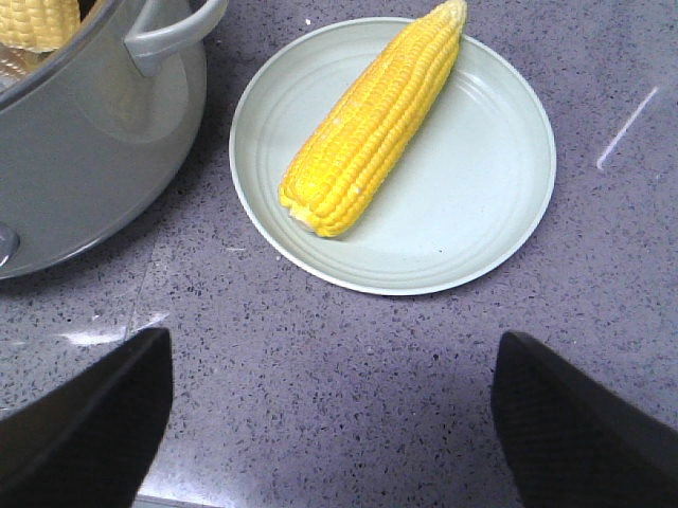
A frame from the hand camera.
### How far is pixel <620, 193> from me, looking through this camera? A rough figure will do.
13 inches

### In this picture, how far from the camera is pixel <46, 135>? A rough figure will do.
9 inches

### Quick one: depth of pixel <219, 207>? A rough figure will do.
13 inches

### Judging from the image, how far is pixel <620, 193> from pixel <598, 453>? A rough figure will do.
12 inches

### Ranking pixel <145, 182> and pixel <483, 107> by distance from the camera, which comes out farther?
Pixel <483, 107>

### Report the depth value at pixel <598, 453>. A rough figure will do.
3 inches

